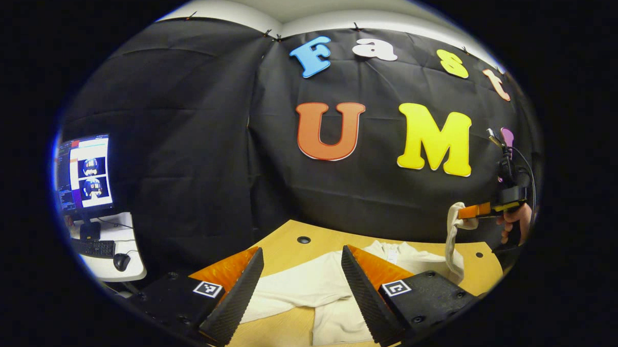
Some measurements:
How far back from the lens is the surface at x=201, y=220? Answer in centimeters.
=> roughly 62.0 cm
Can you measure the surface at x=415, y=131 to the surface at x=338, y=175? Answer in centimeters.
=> roughly 35.9 cm
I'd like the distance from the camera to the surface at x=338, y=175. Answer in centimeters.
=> roughly 62.7 cm
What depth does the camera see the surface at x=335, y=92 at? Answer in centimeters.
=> roughly 60.9 cm
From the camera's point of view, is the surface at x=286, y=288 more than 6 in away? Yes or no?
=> yes
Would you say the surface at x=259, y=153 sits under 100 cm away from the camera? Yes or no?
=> yes
